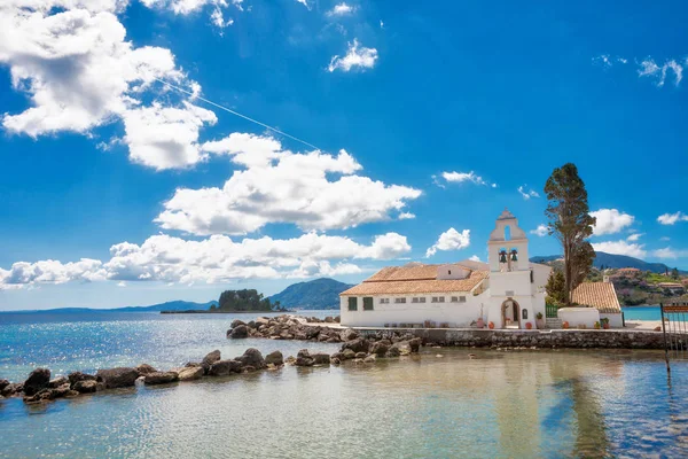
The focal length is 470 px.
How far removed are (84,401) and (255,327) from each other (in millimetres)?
43388

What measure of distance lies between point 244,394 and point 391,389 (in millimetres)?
6778

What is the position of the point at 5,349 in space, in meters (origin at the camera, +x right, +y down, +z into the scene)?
(-37.85, 13.38, 52.72)

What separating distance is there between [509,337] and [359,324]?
52.2 ft

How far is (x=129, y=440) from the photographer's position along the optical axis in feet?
49.7

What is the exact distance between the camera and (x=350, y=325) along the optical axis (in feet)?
159

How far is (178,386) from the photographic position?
24391 millimetres

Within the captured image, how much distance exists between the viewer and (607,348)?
1335 inches

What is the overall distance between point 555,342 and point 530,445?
80.4 ft

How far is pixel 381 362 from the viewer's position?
104 ft

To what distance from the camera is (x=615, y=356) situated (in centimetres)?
3016

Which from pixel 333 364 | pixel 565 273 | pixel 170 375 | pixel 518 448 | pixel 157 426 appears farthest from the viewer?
pixel 565 273

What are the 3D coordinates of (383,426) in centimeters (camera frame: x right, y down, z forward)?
(131, 649, 1558)

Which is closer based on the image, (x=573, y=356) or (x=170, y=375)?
(x=170, y=375)

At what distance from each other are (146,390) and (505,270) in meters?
28.0

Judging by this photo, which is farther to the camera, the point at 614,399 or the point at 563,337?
the point at 563,337

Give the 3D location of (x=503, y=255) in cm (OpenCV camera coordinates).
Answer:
(1292, 208, 3812)

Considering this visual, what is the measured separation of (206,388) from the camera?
77.0 feet

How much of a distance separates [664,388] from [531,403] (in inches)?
262

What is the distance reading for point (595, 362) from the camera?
92.1ft

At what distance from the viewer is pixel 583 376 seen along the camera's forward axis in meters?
23.2

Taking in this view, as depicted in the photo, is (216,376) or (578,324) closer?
(216,376)

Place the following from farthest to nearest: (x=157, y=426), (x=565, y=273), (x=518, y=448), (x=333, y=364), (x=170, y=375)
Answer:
(x=565, y=273) > (x=333, y=364) > (x=170, y=375) > (x=157, y=426) > (x=518, y=448)
